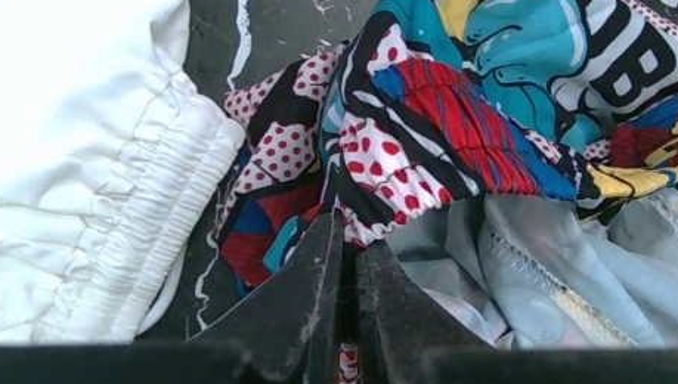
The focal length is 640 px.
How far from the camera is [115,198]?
270 mm

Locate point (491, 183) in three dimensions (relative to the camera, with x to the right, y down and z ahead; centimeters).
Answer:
(3.5, -0.2, 14.6)

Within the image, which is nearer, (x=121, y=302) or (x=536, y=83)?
(x=536, y=83)

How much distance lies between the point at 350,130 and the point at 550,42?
11.2 cm

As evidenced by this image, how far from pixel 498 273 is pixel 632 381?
177 mm

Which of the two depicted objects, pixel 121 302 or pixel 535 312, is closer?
pixel 535 312

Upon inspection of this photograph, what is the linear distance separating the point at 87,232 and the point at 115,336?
0.156ft

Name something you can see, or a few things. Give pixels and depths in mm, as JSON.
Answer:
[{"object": "printed fabric", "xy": [393, 146], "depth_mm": 141}]

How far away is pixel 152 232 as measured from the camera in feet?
0.906

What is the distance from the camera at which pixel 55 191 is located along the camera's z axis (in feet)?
0.865

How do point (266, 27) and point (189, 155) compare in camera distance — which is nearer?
point (189, 155)

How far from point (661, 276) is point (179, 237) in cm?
19.0

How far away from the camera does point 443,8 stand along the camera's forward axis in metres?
0.179

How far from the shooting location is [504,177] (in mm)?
151

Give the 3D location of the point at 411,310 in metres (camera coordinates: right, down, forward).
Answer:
(0.010, 0.017, 0.092)

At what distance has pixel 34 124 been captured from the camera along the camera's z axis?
262 mm

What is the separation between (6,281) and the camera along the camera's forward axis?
270mm

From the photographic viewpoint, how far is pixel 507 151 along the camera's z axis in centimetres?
15.7
